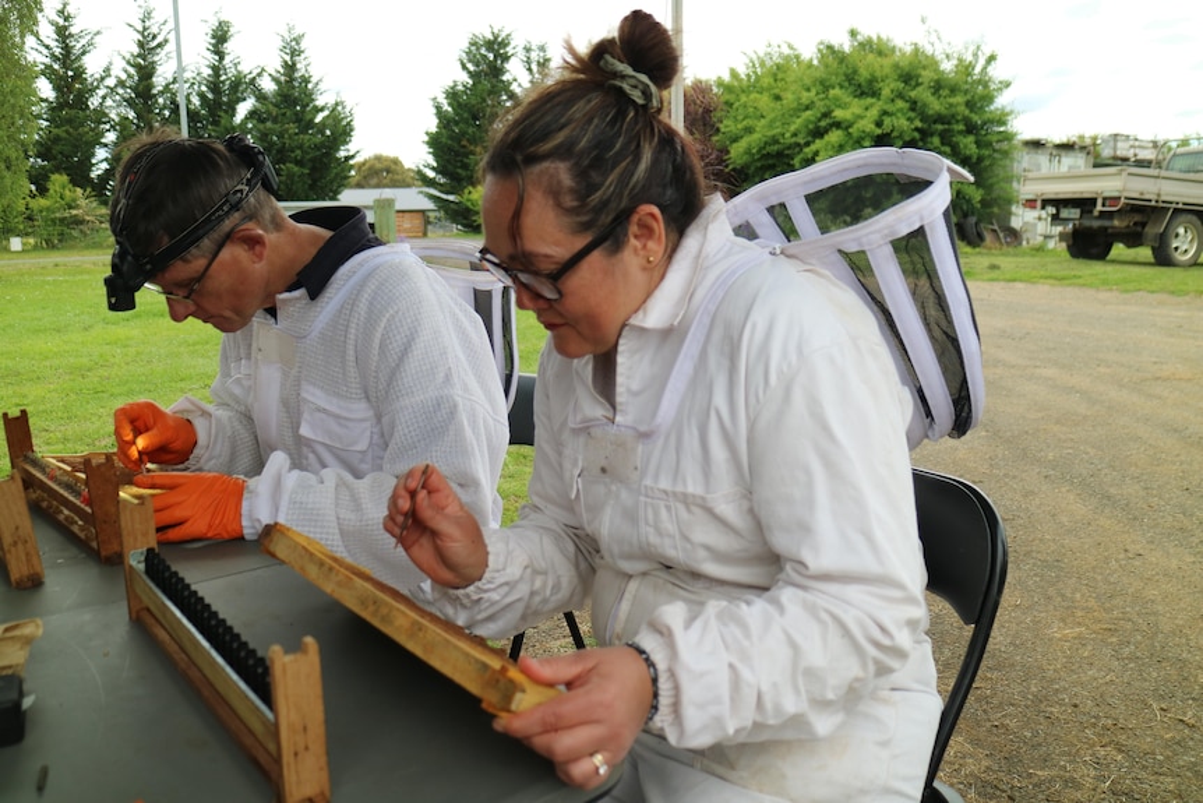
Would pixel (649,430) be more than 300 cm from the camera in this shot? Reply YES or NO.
NO

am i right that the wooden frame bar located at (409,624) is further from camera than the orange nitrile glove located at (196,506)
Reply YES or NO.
NO

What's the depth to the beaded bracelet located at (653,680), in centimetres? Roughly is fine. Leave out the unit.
111

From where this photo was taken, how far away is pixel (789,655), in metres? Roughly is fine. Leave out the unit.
1.13

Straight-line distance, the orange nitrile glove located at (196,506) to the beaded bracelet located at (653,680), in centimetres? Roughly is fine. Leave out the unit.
65

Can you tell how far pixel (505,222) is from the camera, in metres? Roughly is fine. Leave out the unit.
1.30

